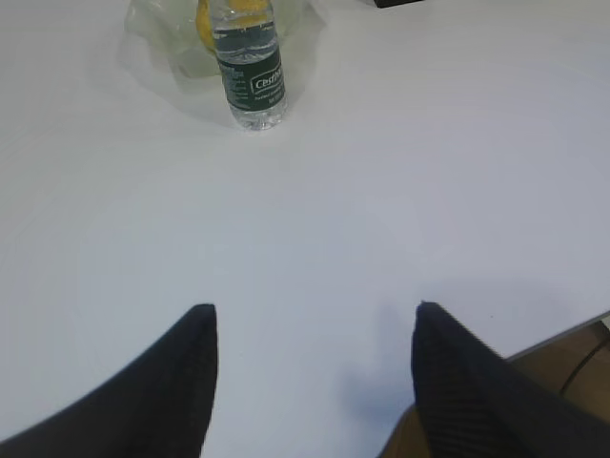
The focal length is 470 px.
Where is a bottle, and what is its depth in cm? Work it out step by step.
Position in the image: (246, 45)
Endpoints: (220, 67), (279, 57)
Size in the image = √((279 − 220)² + (67 − 57)²) = 60 px
True size ≈ 5.6 cm
Depth = focal length × true size ÷ size in the image = 470 × 5.6 ÷ 60 = 43.9 cm
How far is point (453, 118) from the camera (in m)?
0.483
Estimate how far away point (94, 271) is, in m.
0.406
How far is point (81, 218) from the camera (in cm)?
44.3
